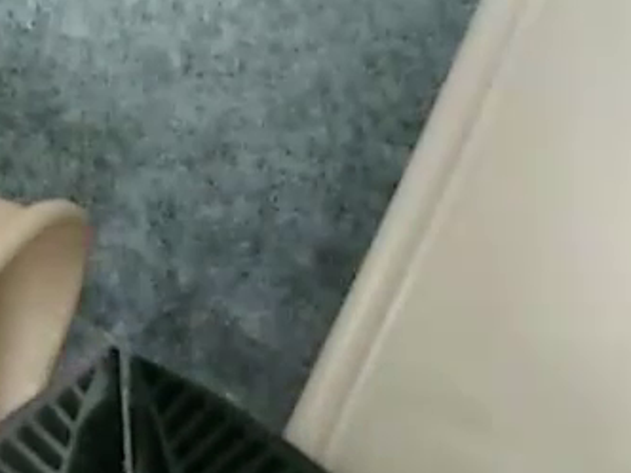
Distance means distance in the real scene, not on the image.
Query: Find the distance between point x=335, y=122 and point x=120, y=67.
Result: ~38 millimetres
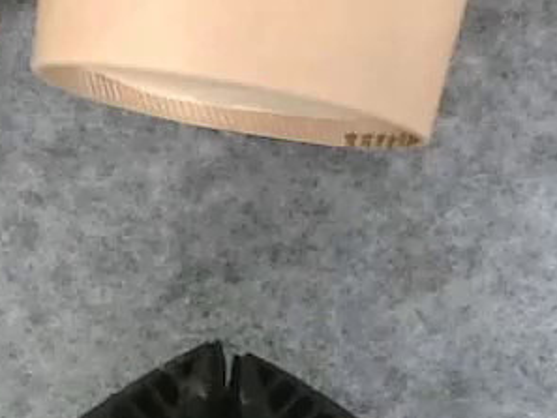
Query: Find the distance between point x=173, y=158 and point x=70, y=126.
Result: ~18 millimetres
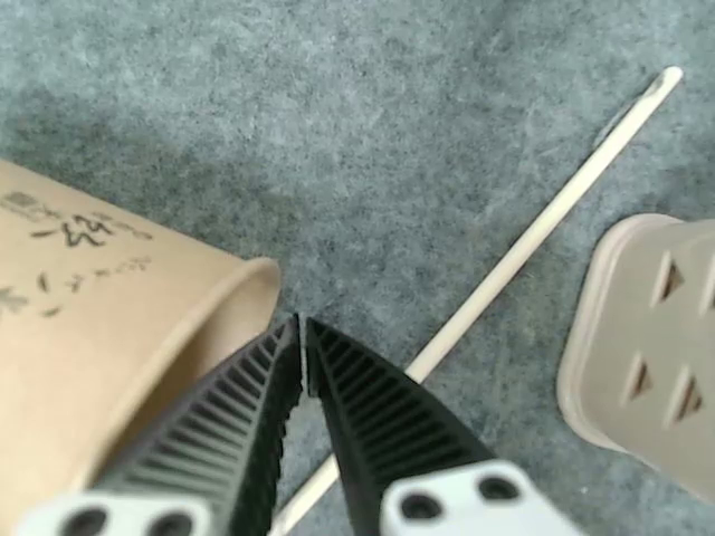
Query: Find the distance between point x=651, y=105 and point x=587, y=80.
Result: ~24 millimetres
